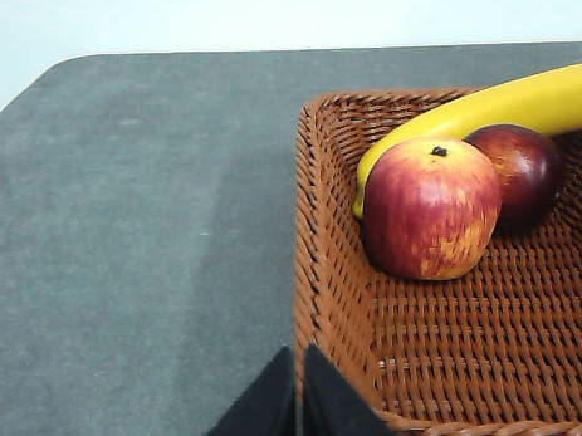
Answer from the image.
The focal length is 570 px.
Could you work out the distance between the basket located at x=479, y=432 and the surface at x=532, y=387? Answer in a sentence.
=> Measured in 3D, the distance from the basket located at x=479, y=432 to the surface at x=532, y=387 is 9.3 centimetres.
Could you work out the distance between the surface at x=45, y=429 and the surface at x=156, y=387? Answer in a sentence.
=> Measured in 3D, the distance from the surface at x=45, y=429 to the surface at x=156, y=387 is 4.9 centimetres.
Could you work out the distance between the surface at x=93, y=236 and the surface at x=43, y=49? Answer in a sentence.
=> Measured in 3D, the distance from the surface at x=93, y=236 to the surface at x=43, y=49 is 43.8 centimetres.
